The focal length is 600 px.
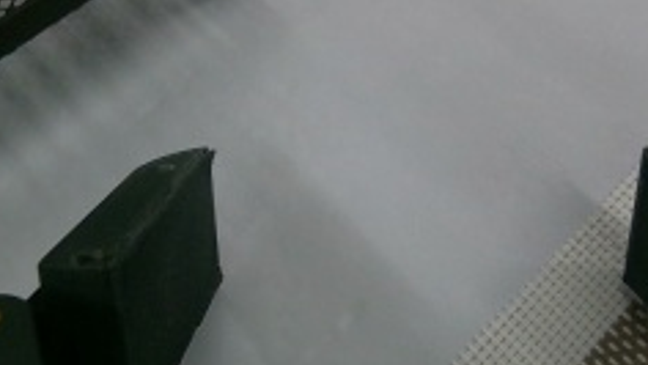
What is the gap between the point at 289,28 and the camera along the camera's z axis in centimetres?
13.5

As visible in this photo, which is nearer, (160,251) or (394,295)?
(160,251)

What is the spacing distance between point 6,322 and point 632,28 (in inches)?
4.91

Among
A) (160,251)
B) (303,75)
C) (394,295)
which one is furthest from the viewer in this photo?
(303,75)

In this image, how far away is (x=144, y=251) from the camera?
72 millimetres

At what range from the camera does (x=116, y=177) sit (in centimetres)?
12.4

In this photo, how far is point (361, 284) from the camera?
10.8 cm

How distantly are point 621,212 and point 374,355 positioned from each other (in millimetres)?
52

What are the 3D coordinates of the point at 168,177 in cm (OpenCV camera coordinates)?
(-2.1, -0.1, 8.4)

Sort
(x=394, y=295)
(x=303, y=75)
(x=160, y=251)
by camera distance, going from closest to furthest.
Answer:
(x=160, y=251)
(x=394, y=295)
(x=303, y=75)

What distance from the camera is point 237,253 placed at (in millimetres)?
114

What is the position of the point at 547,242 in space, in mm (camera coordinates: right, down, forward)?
(41, 11, 106)

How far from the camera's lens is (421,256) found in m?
0.108

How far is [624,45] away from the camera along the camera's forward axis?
121mm

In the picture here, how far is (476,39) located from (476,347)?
2.58 inches

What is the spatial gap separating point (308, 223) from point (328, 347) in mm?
23

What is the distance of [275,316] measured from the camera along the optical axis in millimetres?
107

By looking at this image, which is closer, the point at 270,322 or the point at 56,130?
the point at 270,322

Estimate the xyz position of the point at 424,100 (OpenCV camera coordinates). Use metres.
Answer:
(0.021, -0.017, 0.122)

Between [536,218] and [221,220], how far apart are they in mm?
60

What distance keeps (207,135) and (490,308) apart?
6.6cm

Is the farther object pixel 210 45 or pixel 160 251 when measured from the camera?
pixel 210 45

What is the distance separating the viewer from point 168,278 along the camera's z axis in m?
0.079
